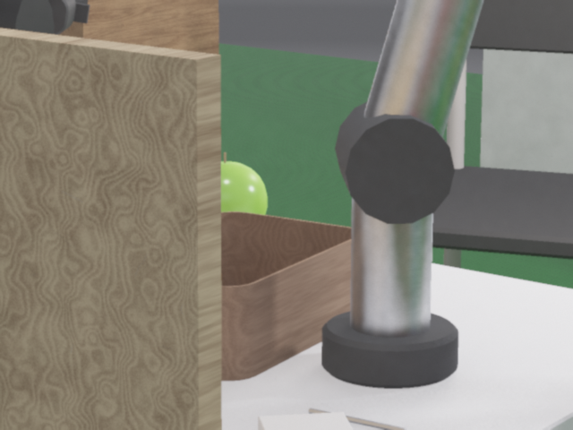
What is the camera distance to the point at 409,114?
146.5cm

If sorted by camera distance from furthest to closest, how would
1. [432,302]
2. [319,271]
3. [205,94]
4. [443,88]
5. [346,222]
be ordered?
[346,222] → [432,302] → [319,271] → [443,88] → [205,94]

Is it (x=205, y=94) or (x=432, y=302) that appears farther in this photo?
(x=432, y=302)

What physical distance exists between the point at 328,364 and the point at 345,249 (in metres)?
0.14

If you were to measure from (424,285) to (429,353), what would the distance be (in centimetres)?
5.4

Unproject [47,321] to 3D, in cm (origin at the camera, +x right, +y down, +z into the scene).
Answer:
(-13.4, 5.9, 110.2)

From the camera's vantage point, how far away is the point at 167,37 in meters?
3.31

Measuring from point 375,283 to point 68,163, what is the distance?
1.556 ft

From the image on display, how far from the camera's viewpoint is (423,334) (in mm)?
1513

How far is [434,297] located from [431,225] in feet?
0.80

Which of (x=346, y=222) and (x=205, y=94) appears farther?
(x=346, y=222)

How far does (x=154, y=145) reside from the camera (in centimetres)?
103.1

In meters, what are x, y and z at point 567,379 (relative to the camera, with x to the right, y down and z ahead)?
(0.217, 0.127, 1.520)

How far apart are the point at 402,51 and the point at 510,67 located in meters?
3.34

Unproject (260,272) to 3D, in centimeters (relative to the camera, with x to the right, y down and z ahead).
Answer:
(-2.3, 5.1, 173.1)

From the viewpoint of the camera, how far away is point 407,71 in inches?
57.49

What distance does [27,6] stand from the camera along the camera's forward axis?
1614 millimetres

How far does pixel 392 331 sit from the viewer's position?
4.936ft

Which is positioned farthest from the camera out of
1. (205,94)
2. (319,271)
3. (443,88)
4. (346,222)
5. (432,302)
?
(346,222)

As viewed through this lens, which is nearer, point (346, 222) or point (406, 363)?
point (406, 363)

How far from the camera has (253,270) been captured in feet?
5.69

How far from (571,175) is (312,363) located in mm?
1592

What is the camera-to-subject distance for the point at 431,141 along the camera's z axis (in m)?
1.46
